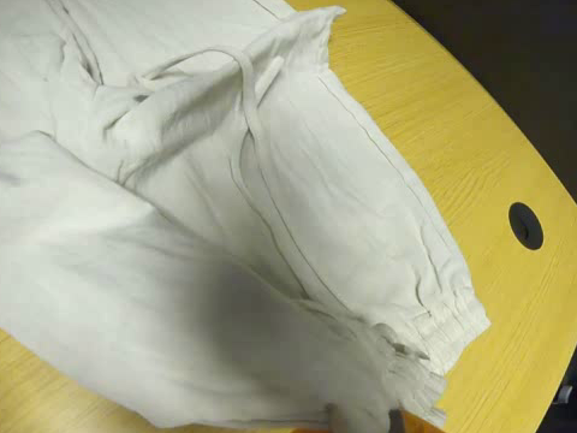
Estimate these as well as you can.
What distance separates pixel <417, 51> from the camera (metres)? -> It's 0.402 m away.
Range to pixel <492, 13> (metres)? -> Somewhere near 0.323 m.
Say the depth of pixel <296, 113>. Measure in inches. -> Around 10.9 in.
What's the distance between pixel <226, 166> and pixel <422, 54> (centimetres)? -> roughly 31.2 cm
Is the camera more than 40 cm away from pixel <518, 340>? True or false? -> False
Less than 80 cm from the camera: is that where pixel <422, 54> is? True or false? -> True
